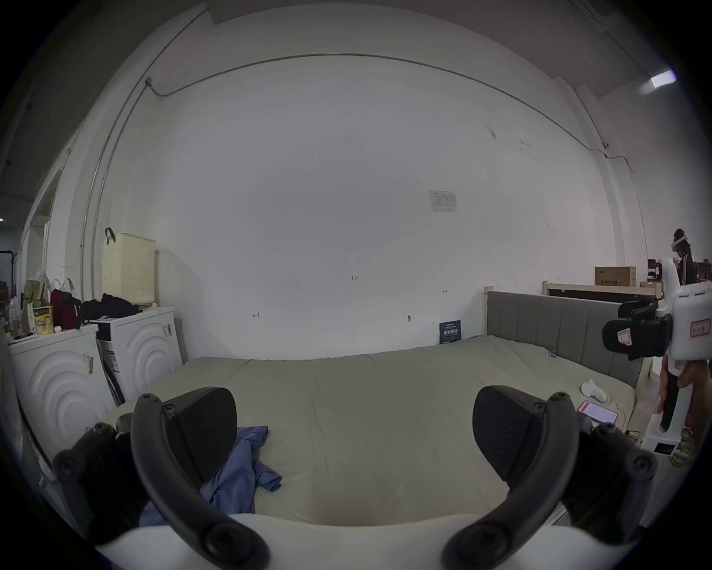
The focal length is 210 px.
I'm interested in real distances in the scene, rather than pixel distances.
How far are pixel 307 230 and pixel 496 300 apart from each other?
4.274ft

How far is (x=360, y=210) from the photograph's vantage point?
128.3 centimetres

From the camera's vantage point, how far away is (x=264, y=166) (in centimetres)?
120.6

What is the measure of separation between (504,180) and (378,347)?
5.751 ft

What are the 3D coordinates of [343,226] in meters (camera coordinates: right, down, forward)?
(-0.080, -0.365, 1.274)

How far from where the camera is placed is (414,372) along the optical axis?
91.7 centimetres

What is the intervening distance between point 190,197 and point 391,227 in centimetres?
147.4

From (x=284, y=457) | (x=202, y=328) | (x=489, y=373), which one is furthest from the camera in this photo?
(x=202, y=328)

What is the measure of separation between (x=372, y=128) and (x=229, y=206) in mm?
1155

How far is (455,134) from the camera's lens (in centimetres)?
134.5

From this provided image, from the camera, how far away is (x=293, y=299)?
4.106 ft

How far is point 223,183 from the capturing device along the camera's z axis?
3.864ft

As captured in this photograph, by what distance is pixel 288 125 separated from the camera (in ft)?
3.97

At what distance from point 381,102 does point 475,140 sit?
87.3 centimetres

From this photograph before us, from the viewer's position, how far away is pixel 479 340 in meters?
1.21

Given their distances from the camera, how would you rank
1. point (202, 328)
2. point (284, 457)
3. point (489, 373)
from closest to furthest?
point (284, 457), point (489, 373), point (202, 328)

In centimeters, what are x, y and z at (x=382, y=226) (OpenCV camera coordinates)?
(16.8, -37.7, 130.1)

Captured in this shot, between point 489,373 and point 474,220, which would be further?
point 474,220

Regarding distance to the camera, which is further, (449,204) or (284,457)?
(449,204)

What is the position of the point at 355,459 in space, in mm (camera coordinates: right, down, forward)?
(-2, 444, 422)

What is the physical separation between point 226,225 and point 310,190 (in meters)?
0.61

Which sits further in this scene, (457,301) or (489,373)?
(457,301)

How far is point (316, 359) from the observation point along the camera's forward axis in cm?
126.1
